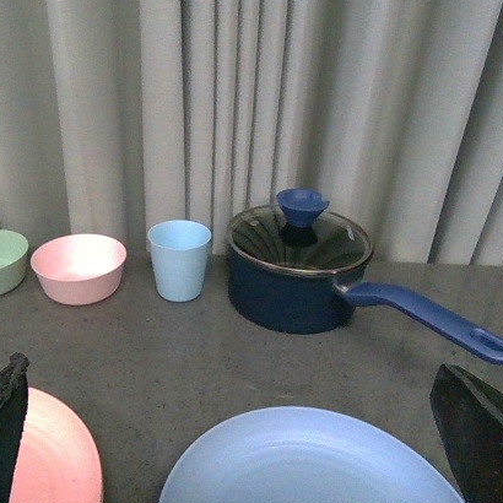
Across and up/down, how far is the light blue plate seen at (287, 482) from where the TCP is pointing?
right 7.1 centimeters, down 26.7 centimeters

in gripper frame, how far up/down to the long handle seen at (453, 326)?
down 18.4 centimeters

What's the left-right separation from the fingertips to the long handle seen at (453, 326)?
right 22.3 centimeters

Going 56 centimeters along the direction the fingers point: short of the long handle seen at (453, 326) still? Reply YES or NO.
NO

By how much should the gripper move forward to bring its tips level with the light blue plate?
17.1 centimeters

